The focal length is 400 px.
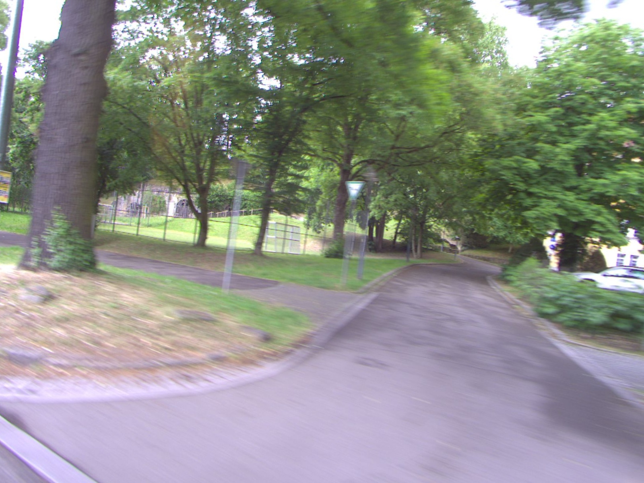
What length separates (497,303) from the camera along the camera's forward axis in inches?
522

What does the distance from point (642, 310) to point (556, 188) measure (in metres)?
12.0

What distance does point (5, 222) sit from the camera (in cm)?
2440

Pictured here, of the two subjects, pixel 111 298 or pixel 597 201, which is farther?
pixel 597 201

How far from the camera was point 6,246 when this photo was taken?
13.9 metres

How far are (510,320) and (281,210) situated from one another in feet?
37.2

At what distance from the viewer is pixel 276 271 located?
13744 millimetres

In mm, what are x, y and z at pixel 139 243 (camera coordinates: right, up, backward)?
(-8673, -104, -18566)

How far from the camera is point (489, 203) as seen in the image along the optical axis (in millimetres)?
29660

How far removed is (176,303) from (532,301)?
1044 cm

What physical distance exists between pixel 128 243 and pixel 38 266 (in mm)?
13289

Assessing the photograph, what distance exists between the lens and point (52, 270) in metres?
5.91

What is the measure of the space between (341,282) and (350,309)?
3217 mm

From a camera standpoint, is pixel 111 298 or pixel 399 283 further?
pixel 399 283

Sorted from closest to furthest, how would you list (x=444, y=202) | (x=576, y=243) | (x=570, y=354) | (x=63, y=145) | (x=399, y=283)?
(x=63, y=145)
(x=570, y=354)
(x=399, y=283)
(x=576, y=243)
(x=444, y=202)

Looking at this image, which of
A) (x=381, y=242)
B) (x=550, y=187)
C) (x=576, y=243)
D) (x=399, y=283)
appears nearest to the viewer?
(x=399, y=283)

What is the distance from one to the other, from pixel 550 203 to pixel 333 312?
1558 cm

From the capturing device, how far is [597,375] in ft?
19.8

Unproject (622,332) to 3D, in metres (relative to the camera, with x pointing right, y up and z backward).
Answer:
(6.74, -1.97, -9.12)

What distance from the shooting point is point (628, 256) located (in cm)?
3805

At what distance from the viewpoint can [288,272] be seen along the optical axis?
13.5 metres

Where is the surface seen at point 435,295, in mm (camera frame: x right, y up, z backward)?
(3608, -1676, -12813)

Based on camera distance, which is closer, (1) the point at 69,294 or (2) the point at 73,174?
(1) the point at 69,294
